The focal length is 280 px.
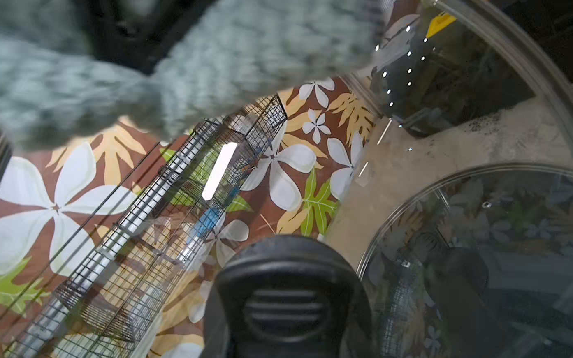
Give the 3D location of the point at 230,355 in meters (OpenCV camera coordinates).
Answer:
(-0.014, 0.041, 0.071)

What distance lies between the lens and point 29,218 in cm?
46.6

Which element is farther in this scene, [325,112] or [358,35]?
[325,112]

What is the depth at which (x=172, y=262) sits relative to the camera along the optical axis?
567 millimetres

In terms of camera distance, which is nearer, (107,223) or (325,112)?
(107,223)

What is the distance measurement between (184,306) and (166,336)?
56mm

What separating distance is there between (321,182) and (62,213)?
0.577 m

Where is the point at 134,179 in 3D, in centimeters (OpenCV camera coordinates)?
(-30.1, -0.2, 55.0)

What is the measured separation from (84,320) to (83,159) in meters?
0.264

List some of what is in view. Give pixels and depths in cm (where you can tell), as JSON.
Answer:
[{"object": "cloth", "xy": [246, 49], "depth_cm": 7.4}, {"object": "smaller glass lid", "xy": [495, 262]}]

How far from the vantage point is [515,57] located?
12.5 cm

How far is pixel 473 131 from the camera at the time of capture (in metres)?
0.532

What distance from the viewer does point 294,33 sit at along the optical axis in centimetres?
7.1

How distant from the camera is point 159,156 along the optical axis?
57.8cm

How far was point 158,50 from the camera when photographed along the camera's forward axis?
0.086 meters

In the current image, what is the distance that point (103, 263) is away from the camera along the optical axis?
0.484 meters

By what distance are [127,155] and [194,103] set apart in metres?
0.547

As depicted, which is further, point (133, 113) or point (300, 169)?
point (300, 169)
